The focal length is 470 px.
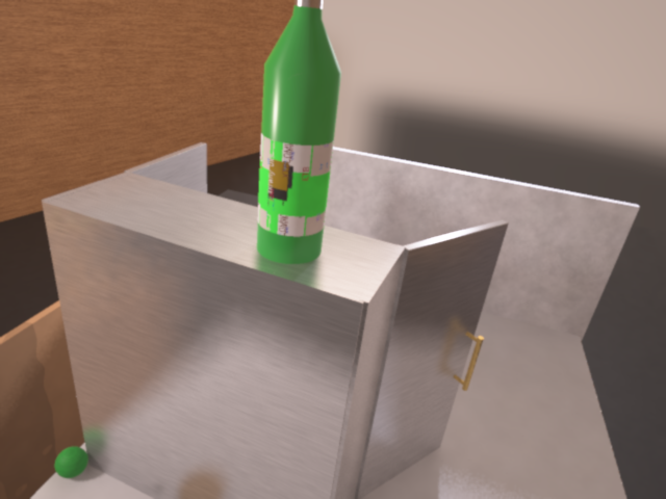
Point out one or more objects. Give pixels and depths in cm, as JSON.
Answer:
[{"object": "ball", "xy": [71, 462], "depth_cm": 89.2}, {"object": "bottle", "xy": [297, 138], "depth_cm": 53.3}]

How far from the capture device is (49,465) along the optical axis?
1.323 m

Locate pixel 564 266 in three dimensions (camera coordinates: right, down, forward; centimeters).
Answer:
(72.0, 5.3, 147.2)

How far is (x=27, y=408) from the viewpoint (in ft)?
3.928

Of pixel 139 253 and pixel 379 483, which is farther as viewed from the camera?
pixel 379 483

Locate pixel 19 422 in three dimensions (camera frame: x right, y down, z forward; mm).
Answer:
(-784, 433, 1182)

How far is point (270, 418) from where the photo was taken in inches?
26.90

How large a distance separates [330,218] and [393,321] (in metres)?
0.931

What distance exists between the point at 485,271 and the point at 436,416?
34.6cm

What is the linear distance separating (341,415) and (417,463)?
51.1 centimetres

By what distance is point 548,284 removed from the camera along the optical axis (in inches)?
59.43

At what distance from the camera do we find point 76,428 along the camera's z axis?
1400 millimetres

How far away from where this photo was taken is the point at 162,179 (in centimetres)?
93.1

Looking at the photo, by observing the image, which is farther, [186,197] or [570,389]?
[570,389]

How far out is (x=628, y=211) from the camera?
1.355 meters

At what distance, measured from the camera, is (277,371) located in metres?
0.641

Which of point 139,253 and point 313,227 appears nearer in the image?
point 313,227

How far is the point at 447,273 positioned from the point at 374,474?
0.446m
